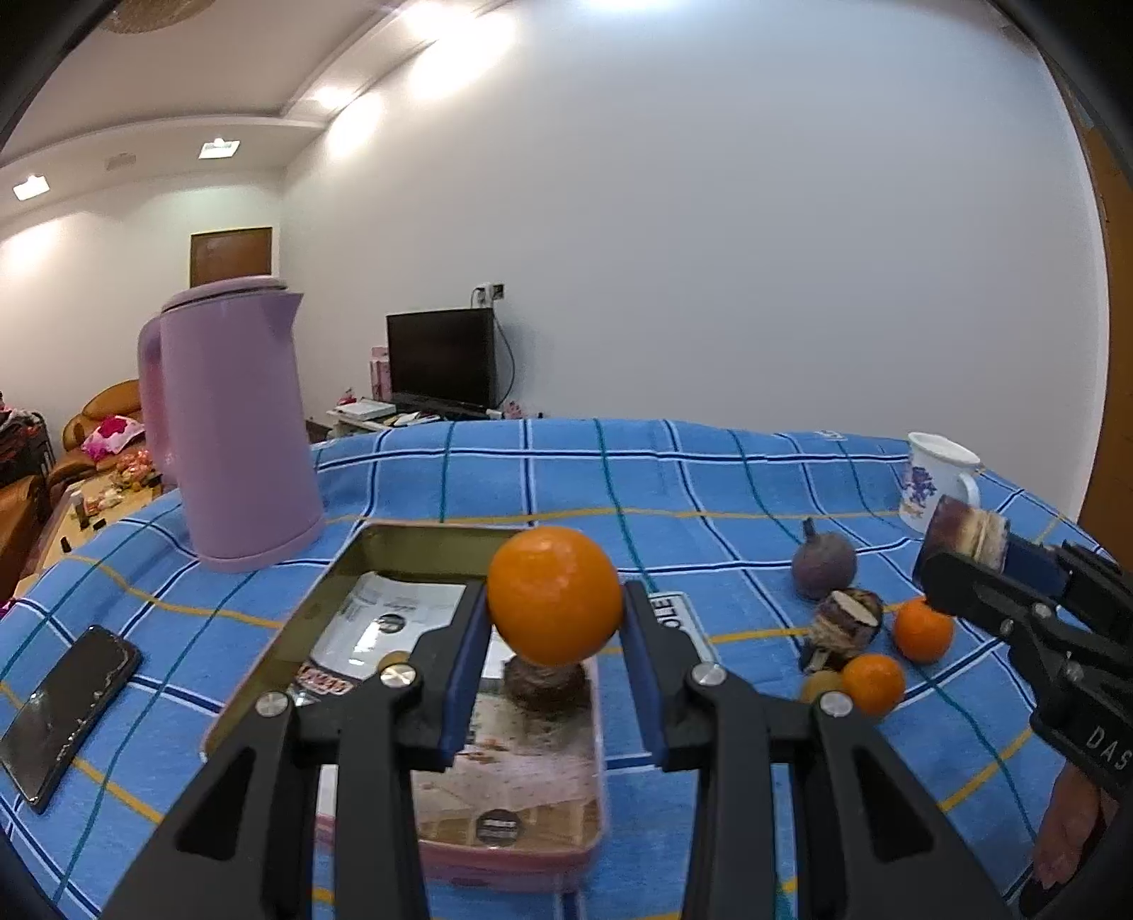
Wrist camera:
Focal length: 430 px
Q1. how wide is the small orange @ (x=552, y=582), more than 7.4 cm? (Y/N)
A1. N

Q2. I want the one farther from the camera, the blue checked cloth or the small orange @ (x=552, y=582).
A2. The blue checked cloth is deeper.

